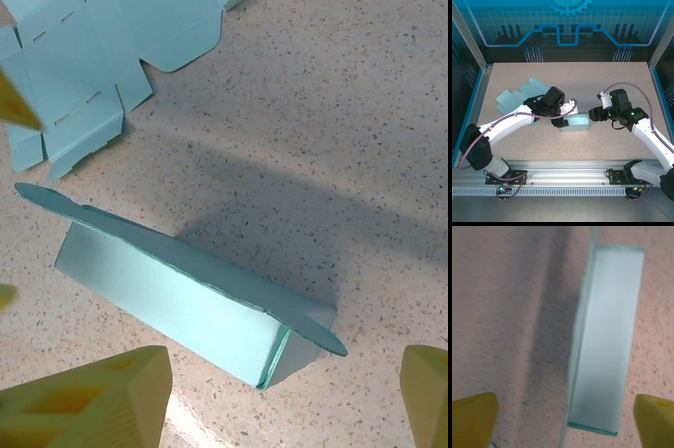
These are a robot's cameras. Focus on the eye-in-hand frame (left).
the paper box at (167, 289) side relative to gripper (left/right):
left
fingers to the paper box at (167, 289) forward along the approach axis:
3 inches
